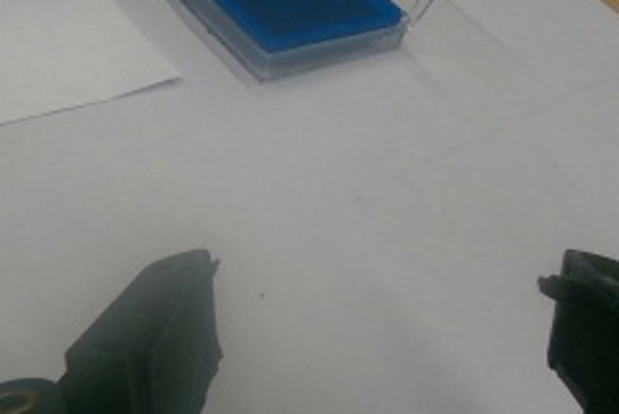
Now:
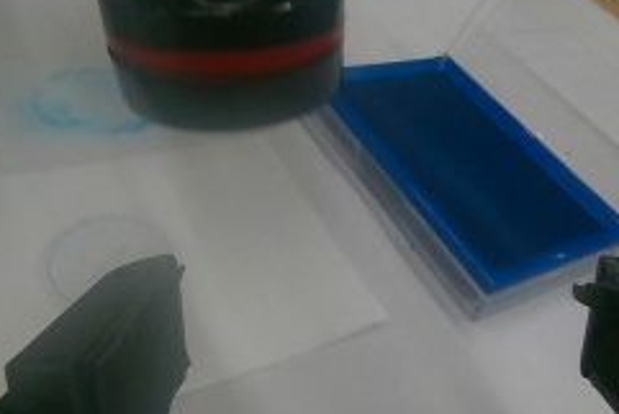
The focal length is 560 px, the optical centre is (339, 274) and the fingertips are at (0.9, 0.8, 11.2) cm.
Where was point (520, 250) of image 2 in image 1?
[299, 22]
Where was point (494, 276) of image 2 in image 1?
[274, 40]
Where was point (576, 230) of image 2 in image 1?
[352, 10]
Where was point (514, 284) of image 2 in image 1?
[293, 47]
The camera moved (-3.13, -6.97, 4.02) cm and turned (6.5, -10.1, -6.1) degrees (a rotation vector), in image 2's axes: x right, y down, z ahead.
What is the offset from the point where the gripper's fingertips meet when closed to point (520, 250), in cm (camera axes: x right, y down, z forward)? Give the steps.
In image 1: (299, 22)
Lens distortion: small
Without the rotation = (299, 22) rotated by (-6.5, 10.1, 6.1) degrees = (420, 96)
Disparity in y = 96 - 250 = -154 px
Pixels from centre = 96 - 274 = -178 px
Depth = (focal length * move down - pixels from centre * move ahead) / disparity = (560 * (-6.97) - (-178) * 4.02) / (-154) = (-3903.2 - (-715.56)) / (-154) = -3187.64 / (-154) = 20.7 cm
Right of the camera = (x - centre x) * depth / focal length = (520 - 339) * 20.7 / 560 = 6.7 cm
Down from the camera = (y - centre y) * depth / focal length = (250 - 274) * 20.7 / 560 = -0.9 cm
From the fingertips = (right, down, depth) - fingertips = (6.7, -0.9, 20.7) - (0.9, 0.8, 11.2) = (5.8, -1.7, 9.5) cm
Is that point where the fingertips would close? no
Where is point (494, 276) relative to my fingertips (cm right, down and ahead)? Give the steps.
In image 1: (274, 40)
Lens distortion: small
Without the rotation = (274, 40) rotated by (-6.5, 10.1, 6.1) degrees = (394, 112)
Disparity in y = 112 - 276 = -164 px
Pixels from centre = 112 - 274 = -162 px
Depth = (focal length * move down - pixels from centre * move ahead) / disparity = (560 * (-6.97) - (-162) * 4.02) / (-164) = (-3903.2 - (-651.24)) / (-164) = -3251.96 / (-164) = 19.8 cm
Right of the camera = (x - centre x) * depth / focal length = (494 - 339) * 19.8 / 560 = 5.5 cm
Down from the camera = (y - centre y) * depth / focal length = (276 - 274) * 19.8 / 560 = 0.1 cm
From the fingertips = (right, down, depth) - fingertips = (5.5, 0.1, 19.8) - (0.9, 0.8, 11.2) = (4.6, -0.7, 8.6) cm
Is that point where the fingertips would close? no
